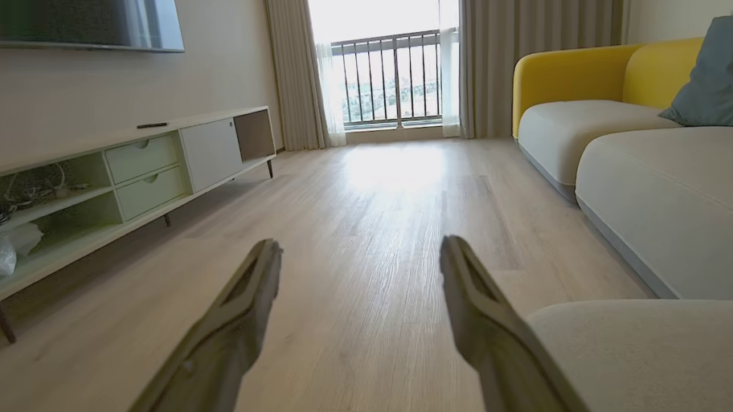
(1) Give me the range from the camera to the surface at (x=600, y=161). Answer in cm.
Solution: ~131.0 centimetres
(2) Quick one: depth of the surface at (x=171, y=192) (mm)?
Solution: ~1755 millimetres
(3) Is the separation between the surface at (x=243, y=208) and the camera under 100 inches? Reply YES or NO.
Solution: YES
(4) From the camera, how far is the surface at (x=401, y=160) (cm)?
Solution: ~287.8 centimetres
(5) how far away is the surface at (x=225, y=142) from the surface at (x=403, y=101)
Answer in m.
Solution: ~1.948 metres
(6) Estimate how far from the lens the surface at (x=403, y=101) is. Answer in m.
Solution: ~3.606 metres
